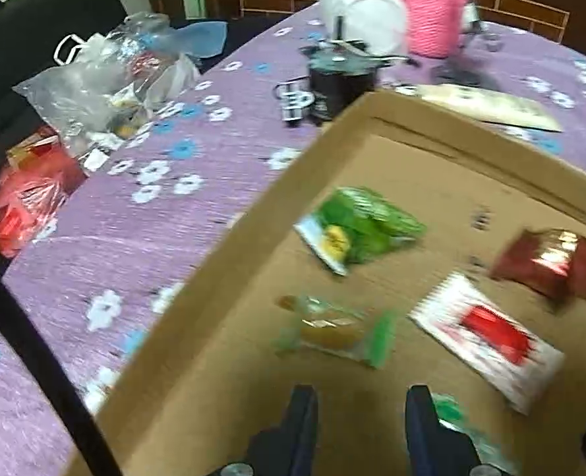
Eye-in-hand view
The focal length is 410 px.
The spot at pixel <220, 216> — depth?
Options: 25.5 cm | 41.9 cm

25.5 cm

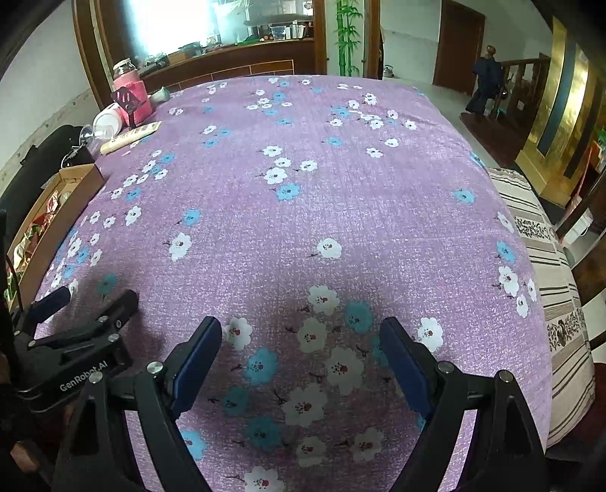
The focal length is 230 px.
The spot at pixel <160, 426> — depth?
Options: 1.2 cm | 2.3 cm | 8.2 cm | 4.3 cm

4.3 cm

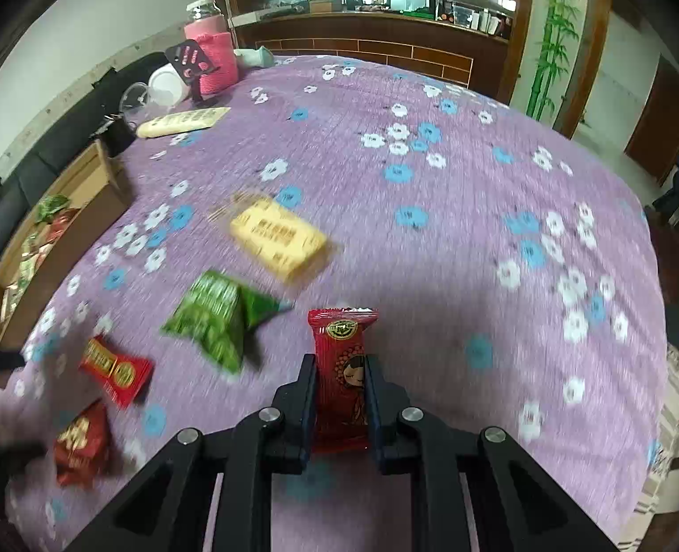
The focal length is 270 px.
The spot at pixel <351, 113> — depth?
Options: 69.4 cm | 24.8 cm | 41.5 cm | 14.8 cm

24.8 cm

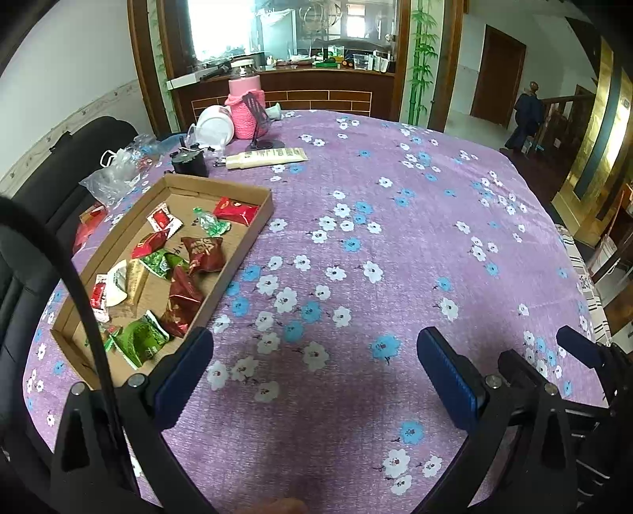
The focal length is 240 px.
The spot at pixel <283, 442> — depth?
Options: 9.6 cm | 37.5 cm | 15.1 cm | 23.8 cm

15.1 cm

